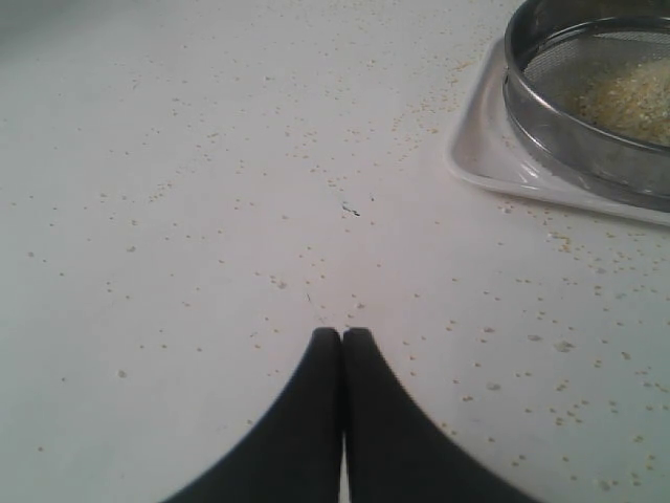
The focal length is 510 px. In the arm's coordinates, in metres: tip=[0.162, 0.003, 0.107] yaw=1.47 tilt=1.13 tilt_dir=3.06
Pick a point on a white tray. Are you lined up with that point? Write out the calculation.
White tray: at (489, 157)
Where the gripper would land if lowered vertically: below the picture
Offset right in the picture ≈ 0.097 m
Offset up in the picture ≈ 0.212 m
Picture right, in the arm's axes = (cos(yaw), sin(yaw)) = (cos(1.47), sin(1.47)) = (0.101, 0.995)
Picture up, in the arm's axes = (-sin(yaw), cos(yaw)) = (-0.995, 0.101)
Move = offset right · picture right + offset up · picture up = 0.097 · (0.101, 0.995) + 0.212 · (-0.995, 0.101) = (-0.201, 0.118) m
Goal = tip + move = (0.162, 0.003) + (-0.201, 0.118) = (-0.039, 0.121) m
Distance to move = √((-0.201)² + 0.118²) = 0.233 m
Lined up (within 0.02 m)? 0.233 ≥ 0.02, so no
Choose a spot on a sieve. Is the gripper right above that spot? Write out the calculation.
Sieve: at (566, 46)
Where the gripper would land if lowered vertically: below the picture
Offset right in the picture ≈ 0.174 m
Offset up in the picture ≈ 0.319 m
Picture right, in the arm's axes = (cos(yaw), sin(yaw)) = (cos(1.47), sin(1.47)) = (0.101, 0.995)
Picture up, in the arm's axes = (-sin(yaw), cos(yaw)) = (-0.995, 0.101)
Move = offset right · picture right + offset up · picture up = 0.174 · (0.101, 0.995) + 0.319 · (-0.995, 0.101) = (-0.300, 0.205) m
Goal = tip + move = (0.162, 0.003) + (-0.300, 0.205) = (-0.138, 0.208) m
Distance to move = √((-0.300)² + 0.205²) = 0.363 m
Lined up (within 0.02 m)? 0.363 ≥ 0.02, so no
